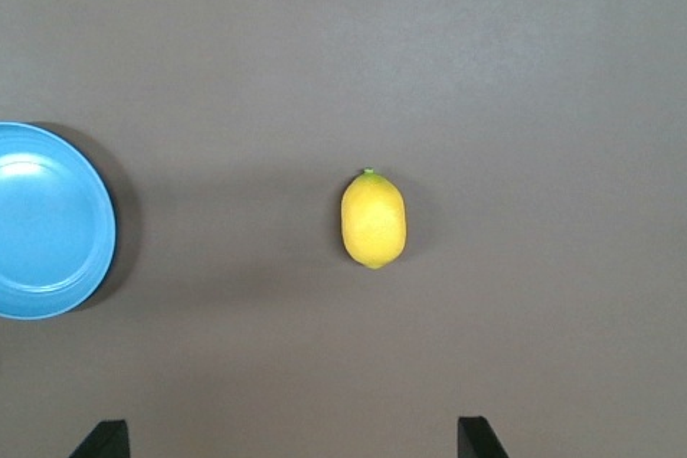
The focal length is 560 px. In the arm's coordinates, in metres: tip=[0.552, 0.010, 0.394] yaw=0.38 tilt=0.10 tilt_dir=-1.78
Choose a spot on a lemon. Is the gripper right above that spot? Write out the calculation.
Lemon: pixel (372, 202)
Where the gripper would land: (338, 204)
Error right in the picture ≈ 0.032 m
Error up in the picture ≈ 0.010 m
Picture right, in the arm's axes = (cos(yaw), sin(yaw)) = (cos(0.38), sin(0.38)) = (0.929, 0.371)
Picture up, in the arm's axes = (-sin(yaw), cos(yaw)) = (-0.371, 0.929)
Move = error right * picture right + error up * picture up = 0.032 * (0.929, 0.371) + 0.010 * (-0.371, 0.929) = (0.026, 0.021) m
New position = tip + move = (0.552, 0.010) + (0.026, 0.021) = (0.578, 0.031) m
Length of the move = sqrt(0.026^2 + 0.021^2) = 0.033 m
Lined up (within 0.02 m)? 0.033 >= 0.02, so no
